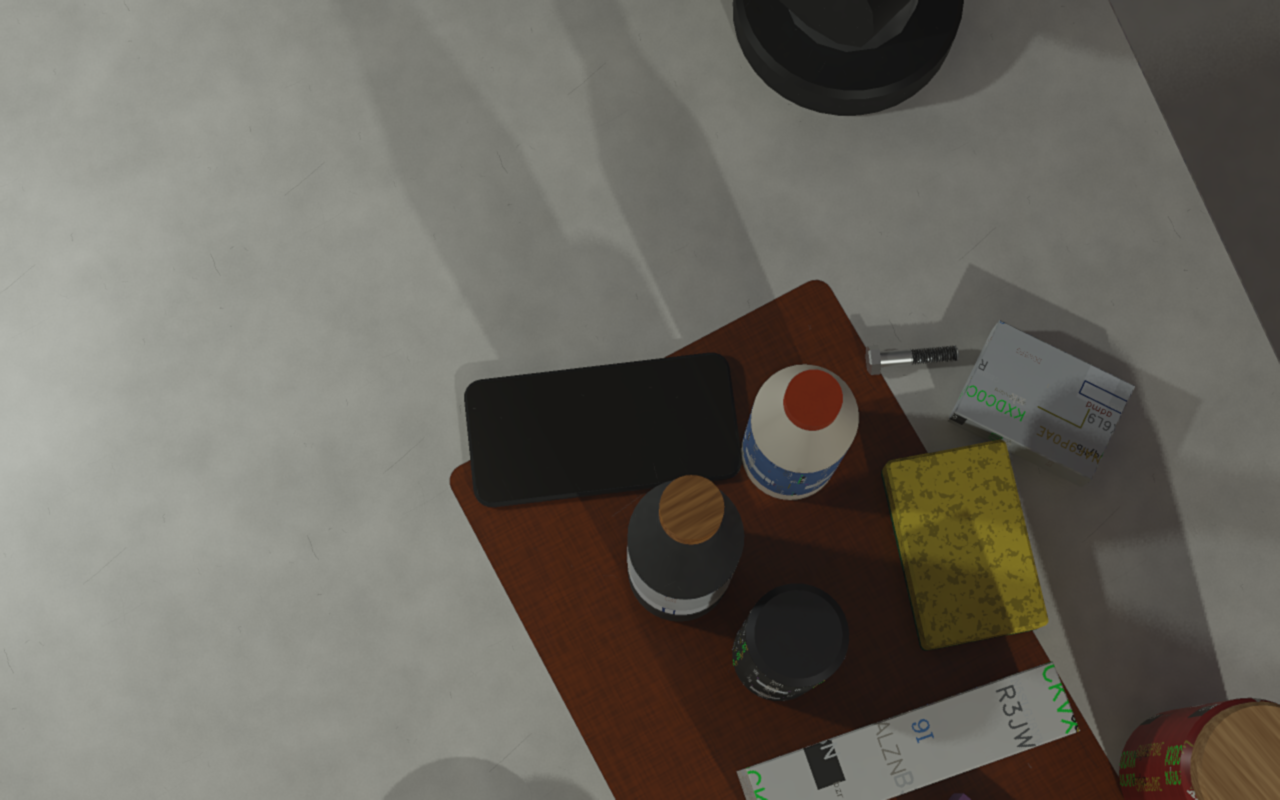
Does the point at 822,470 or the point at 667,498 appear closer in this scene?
the point at 667,498

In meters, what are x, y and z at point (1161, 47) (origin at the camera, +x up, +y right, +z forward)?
(0.416, 0.615, 2.128)

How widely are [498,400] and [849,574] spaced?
23.2 centimetres

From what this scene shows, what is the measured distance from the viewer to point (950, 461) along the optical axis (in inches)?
41.26

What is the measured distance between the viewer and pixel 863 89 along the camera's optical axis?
109.0 cm

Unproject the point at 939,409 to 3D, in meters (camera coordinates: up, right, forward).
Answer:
(-0.006, 0.180, 1.082)

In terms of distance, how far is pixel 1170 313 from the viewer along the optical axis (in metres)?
1.10

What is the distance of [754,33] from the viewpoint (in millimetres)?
1097

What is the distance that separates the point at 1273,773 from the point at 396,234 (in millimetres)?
584

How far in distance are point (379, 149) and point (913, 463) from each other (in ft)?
1.25

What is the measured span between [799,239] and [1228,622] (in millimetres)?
340

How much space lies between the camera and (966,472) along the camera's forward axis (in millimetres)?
1047

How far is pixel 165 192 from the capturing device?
43.70 inches

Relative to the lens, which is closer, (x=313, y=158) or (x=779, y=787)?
(x=779, y=787)

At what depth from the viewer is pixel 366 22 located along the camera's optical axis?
113.5 cm

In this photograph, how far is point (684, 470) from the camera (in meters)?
1.06

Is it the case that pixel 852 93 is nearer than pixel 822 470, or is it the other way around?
pixel 822 470
